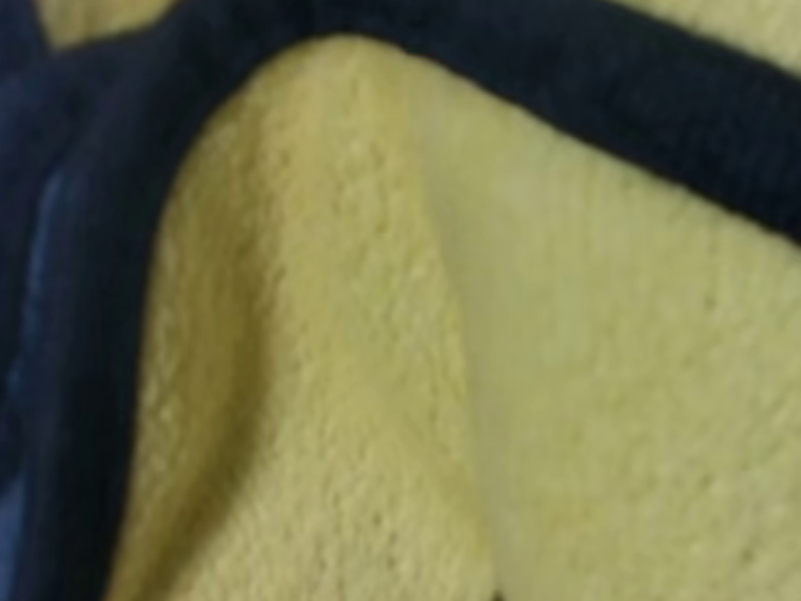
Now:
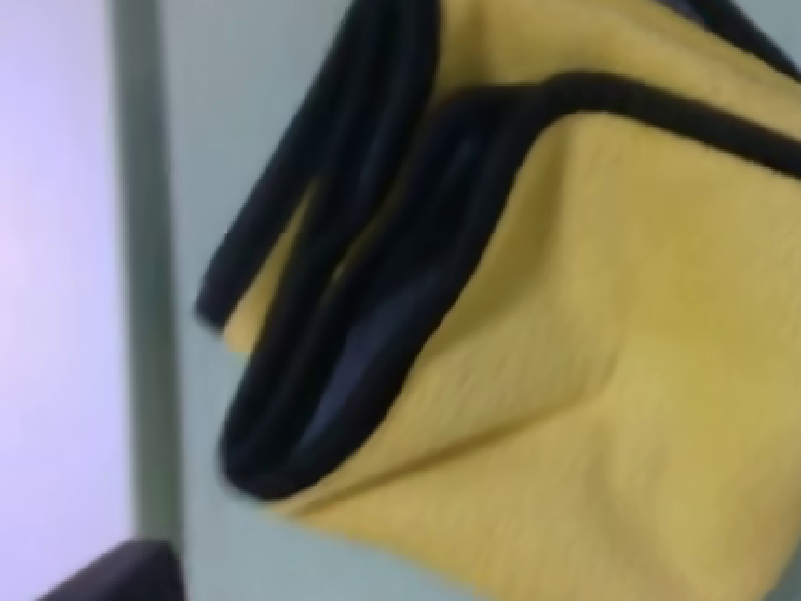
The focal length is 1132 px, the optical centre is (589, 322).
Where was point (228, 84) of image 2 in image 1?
out of view
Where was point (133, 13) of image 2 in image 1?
out of view
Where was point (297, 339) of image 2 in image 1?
out of view
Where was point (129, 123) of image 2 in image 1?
out of view
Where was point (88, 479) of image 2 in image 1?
out of view
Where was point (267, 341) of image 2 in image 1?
out of view
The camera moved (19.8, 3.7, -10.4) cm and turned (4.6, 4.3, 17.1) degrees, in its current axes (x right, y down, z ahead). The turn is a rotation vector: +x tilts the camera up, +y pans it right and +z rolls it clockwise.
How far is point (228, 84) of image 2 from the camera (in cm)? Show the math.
Same point in image 1: out of view, so can't triangulate
Depth by eye ≈ 28.9 cm
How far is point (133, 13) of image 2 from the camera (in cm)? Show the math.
Same point in image 1: out of view, so can't triangulate
Depth by eye ≈ 28.8 cm
